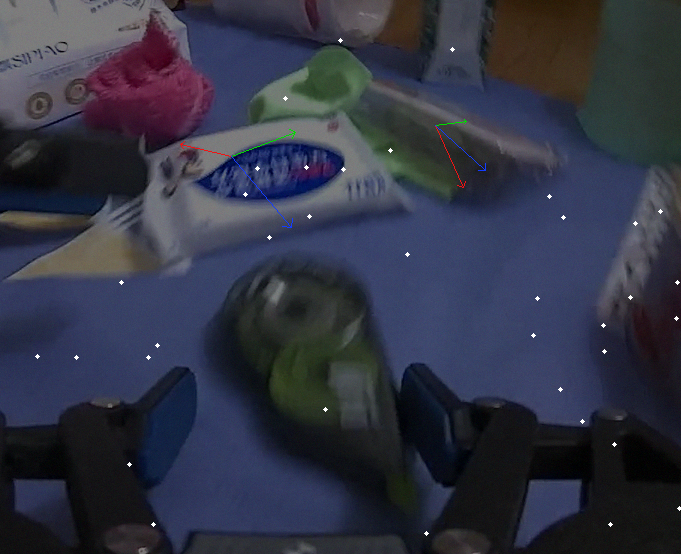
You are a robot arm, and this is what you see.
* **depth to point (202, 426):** 15.7 cm.
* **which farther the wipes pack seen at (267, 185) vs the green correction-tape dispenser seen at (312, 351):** The wipes pack.
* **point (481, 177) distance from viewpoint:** 24.7 cm.
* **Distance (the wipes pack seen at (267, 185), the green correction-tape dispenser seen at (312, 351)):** 11.2 cm.
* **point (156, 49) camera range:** 24.9 cm.
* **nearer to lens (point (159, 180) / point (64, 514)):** Point (64, 514).
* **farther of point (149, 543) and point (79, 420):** Point (79, 420).
